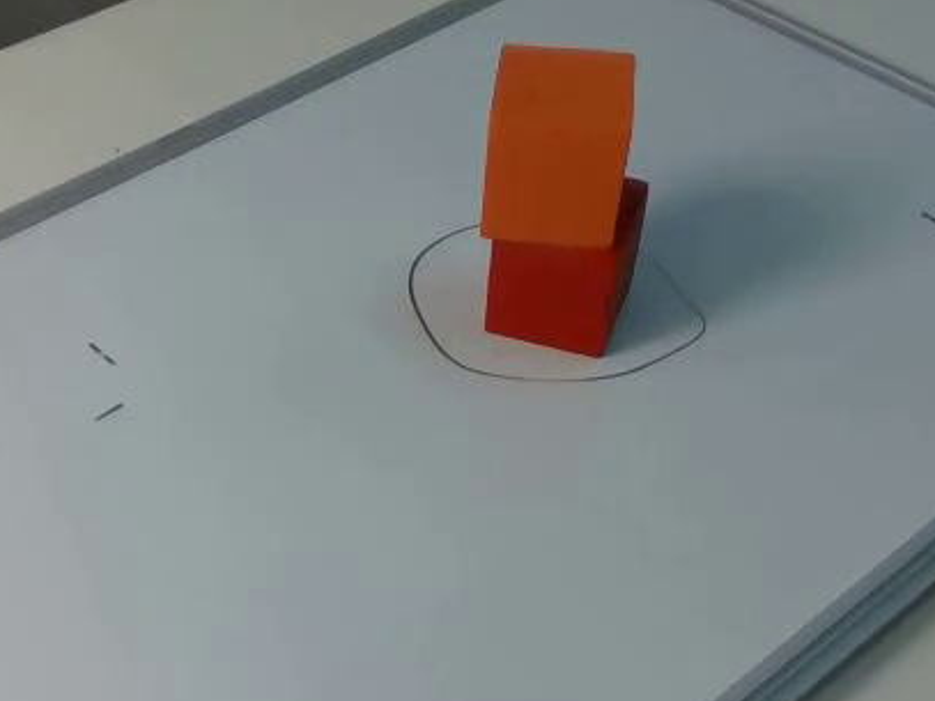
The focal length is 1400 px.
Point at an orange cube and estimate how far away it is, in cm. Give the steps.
Pixel: (559, 143)
Edge pixels: (551, 243), (566, 48)
Apparent size = √((566 - 551)² + (243 - 48)²) = 196 px
Real size ≈ 6.9 cm
Distance = focal length · real size / apparent size = 1400 · 6.9 / 196 = 49.3 cm
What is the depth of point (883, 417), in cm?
54.0
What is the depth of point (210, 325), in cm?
58.1
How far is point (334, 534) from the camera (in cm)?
50.6
